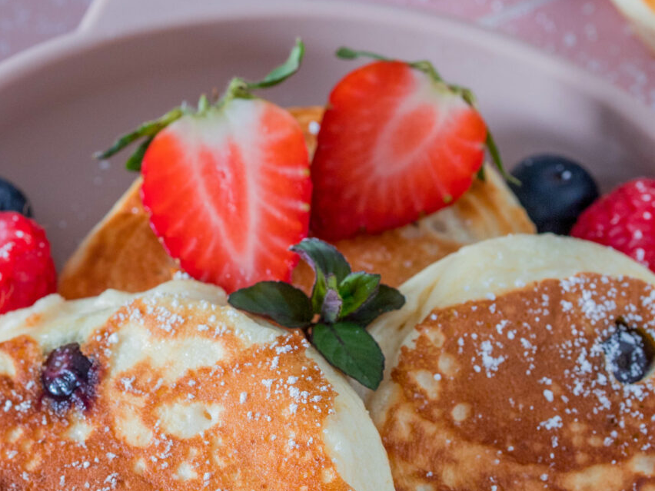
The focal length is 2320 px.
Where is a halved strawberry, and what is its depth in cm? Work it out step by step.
Pixel: (227, 182)
Opposite edges: (227, 289), (231, 81)
Apparent span = √((231 - 227)² + (289 - 81)²) = 208 px
Physical span ≈ 3.5 cm
Depth = focal length · physical span / apparent span = 2320 · 3.5 / 208 = 39.0 cm
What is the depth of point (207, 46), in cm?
42.6
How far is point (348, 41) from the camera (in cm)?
42.4
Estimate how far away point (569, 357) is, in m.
0.371
